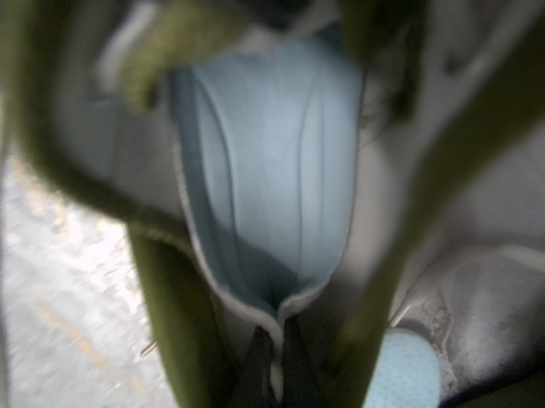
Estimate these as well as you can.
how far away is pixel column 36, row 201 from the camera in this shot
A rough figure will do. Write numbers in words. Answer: One hundred millimetres.
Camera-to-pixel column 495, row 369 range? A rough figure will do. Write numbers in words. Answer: One hundred fifty-two millimetres.
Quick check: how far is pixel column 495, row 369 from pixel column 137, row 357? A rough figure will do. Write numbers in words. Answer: Two hundred twenty-four millimetres.
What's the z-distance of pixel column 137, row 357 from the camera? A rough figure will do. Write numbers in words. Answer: One hundred twenty-one millimetres.
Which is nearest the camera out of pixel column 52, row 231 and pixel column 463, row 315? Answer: Pixel column 52, row 231.
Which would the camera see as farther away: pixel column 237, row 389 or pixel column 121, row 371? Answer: Pixel column 121, row 371.
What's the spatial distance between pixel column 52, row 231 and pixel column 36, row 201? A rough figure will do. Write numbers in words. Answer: Thirteen millimetres.
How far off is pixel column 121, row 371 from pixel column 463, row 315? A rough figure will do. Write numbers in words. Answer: One hundred ninety-seven millimetres.
